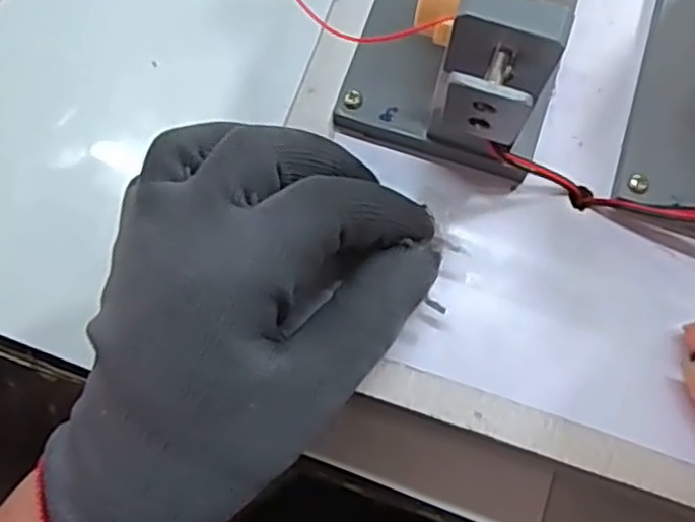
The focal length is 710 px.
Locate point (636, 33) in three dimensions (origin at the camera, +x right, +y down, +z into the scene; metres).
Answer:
(0.106, -0.084, 0.257)

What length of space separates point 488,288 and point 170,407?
0.351 feet

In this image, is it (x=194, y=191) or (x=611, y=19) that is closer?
(x=194, y=191)

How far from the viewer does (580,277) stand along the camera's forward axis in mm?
237

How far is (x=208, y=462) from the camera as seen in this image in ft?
0.653

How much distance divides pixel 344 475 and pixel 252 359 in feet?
0.421

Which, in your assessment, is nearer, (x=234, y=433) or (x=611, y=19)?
(x=234, y=433)

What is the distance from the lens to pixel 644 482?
0.221 meters

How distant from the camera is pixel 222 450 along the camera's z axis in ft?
0.654

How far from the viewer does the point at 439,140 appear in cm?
23.7

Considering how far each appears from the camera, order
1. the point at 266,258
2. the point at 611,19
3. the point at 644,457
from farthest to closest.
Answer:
1. the point at 611,19
2. the point at 644,457
3. the point at 266,258

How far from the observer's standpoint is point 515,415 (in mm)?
225

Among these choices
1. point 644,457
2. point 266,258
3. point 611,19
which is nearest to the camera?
point 266,258

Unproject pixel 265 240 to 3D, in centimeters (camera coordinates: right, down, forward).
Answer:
(-2.3, -0.6, 19.8)

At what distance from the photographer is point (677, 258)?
0.777 ft

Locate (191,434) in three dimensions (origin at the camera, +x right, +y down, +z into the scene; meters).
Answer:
(-0.042, 0.046, 0.195)

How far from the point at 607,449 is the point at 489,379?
40 mm

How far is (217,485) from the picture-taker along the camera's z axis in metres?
0.204

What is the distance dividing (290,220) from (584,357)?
10.5 cm

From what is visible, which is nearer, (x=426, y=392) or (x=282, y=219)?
(x=282, y=219)

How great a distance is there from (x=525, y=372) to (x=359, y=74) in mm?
113

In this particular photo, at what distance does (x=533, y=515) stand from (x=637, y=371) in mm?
88

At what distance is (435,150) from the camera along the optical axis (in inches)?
9.47
